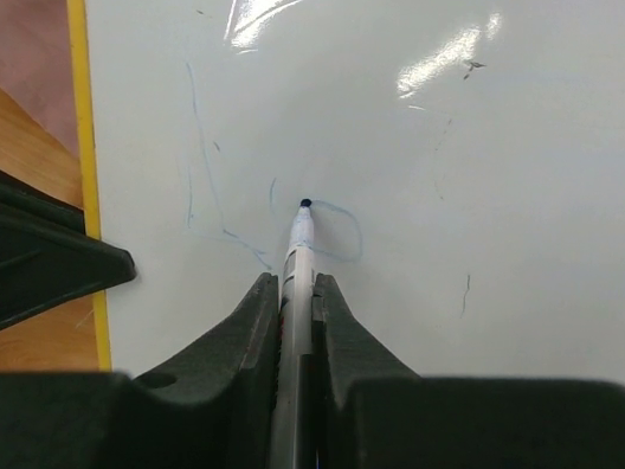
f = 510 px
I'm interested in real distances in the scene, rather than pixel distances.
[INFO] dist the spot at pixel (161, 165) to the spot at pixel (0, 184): 7.0 cm
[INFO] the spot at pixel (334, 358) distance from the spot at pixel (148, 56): 12.3 cm
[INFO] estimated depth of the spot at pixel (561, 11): 15.7 cm
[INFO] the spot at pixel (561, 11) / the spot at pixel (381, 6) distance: 5.7 cm
